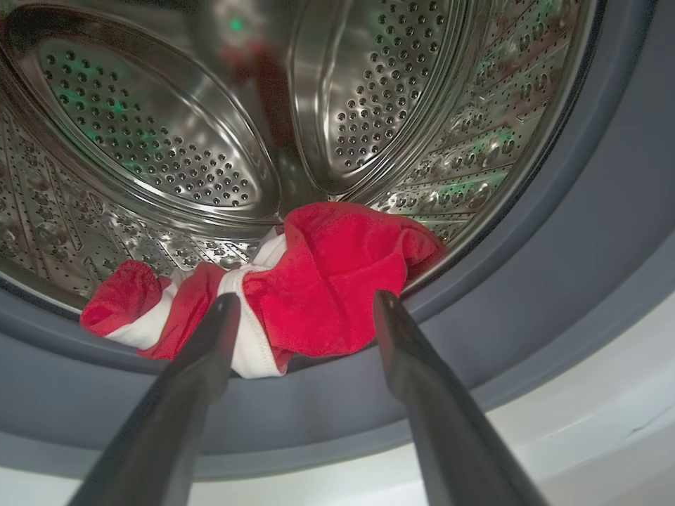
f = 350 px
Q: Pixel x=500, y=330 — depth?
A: 0.16 m
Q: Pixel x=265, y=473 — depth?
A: 0.18 m
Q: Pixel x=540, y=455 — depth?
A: 0.20 m
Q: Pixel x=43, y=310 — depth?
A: 0.19 m
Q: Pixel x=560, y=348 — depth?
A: 0.13 m
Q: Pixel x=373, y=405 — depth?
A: 0.19 m
